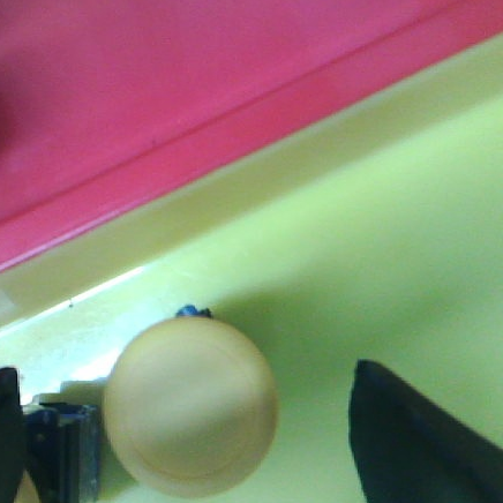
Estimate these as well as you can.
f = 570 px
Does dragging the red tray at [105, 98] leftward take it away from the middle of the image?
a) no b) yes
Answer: b
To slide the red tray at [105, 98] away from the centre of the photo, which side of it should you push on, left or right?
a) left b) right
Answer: b
